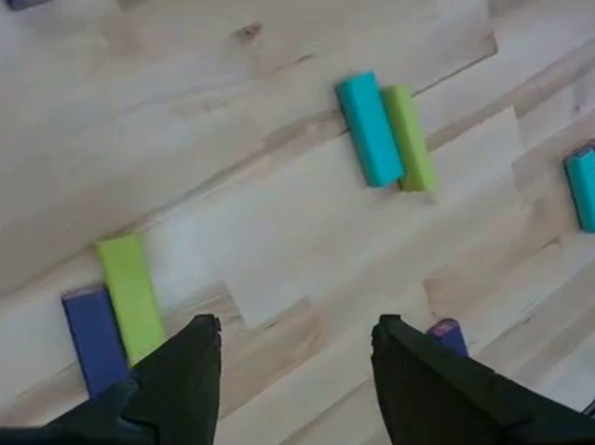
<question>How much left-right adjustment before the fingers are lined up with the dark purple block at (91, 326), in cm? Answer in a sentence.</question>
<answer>For the fingers to line up with the dark purple block at (91, 326), the hand should shift 10.3cm left.</answer>
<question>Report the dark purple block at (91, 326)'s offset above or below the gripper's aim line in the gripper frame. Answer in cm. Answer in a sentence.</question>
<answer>For the arm to point straight at the dark purple block at (91, 326), its up/down shift in the gripper's own frame is 7.1cm down.</answer>
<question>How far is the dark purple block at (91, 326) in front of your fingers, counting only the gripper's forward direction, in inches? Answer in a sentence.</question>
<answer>Counting only the direction the gripper points, the dark purple block at (91, 326) is ahead of the jaw tips by 5.2in.</answer>
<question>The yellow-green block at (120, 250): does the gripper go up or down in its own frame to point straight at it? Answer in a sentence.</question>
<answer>For pointing at the yellow-green block at (120, 250), the required vertical shift in the gripper's frame is down.</answer>
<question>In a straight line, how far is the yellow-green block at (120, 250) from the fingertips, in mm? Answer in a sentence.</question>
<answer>The yellow-green block at (120, 250) sits 175mm from the gripper's fingertips.</answer>
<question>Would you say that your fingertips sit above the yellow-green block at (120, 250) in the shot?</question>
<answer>No.</answer>
